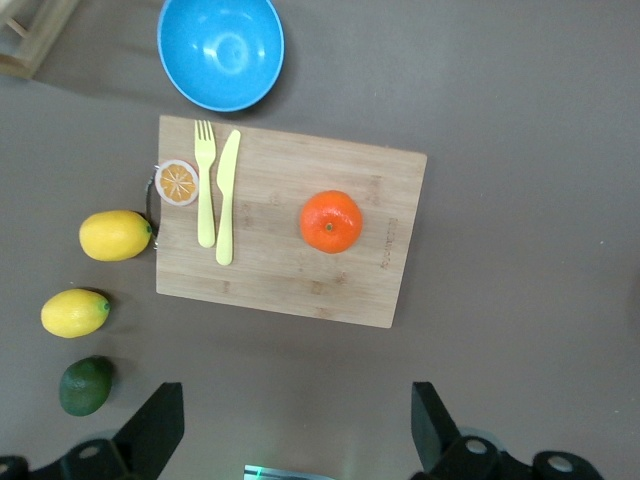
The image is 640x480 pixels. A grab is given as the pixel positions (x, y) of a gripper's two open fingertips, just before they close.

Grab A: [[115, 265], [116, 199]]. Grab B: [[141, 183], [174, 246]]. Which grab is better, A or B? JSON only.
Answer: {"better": "A", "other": "misses"}

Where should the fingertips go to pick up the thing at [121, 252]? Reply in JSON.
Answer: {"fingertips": [[101, 202], [136, 262]]}

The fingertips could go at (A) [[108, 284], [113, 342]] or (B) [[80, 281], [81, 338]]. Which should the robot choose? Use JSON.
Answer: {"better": "B", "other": "slips"}

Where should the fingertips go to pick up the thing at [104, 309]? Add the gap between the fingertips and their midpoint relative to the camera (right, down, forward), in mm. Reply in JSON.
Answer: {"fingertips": [[57, 284], [101, 334]], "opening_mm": 88, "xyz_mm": [-333, 90, 527]}

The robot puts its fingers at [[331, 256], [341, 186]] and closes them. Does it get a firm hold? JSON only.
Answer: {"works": true}

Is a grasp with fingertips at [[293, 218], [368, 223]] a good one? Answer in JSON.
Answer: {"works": true}

